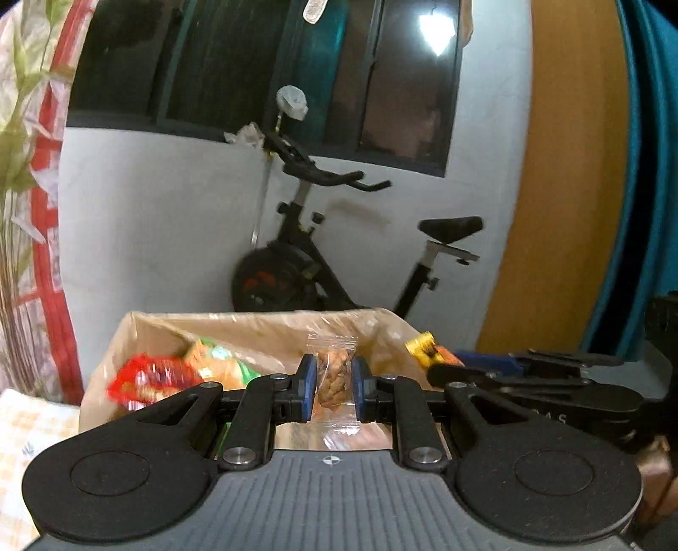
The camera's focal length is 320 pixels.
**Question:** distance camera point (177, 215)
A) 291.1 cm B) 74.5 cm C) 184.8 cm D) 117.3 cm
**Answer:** D)

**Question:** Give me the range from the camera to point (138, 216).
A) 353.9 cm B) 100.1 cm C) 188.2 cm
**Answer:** B)

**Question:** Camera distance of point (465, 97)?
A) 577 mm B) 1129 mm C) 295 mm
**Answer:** B)

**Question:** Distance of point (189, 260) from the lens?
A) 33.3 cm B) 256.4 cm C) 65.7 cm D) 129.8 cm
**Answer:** D)

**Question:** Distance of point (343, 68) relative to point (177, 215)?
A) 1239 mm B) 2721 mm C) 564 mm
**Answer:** A)

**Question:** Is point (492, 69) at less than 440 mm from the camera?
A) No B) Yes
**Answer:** A)

